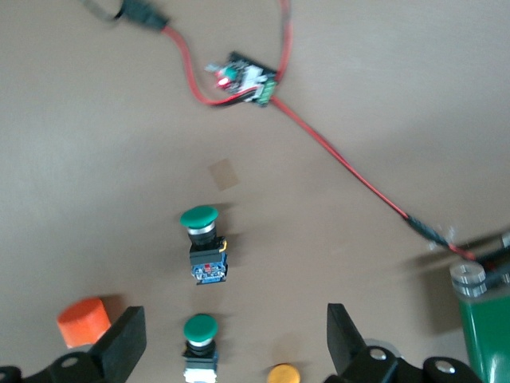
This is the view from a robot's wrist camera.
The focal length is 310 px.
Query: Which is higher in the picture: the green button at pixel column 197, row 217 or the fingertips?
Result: the green button at pixel column 197, row 217
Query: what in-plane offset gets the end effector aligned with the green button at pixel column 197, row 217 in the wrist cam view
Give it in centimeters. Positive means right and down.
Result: (-5.0, -2.7)
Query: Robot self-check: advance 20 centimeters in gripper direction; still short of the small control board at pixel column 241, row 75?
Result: no
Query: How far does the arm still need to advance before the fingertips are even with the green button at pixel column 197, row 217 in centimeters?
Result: 14.7
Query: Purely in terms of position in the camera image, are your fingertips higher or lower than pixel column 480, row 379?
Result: higher
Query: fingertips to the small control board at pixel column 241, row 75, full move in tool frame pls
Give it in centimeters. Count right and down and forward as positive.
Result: (-0.4, -16.2, 13.6)
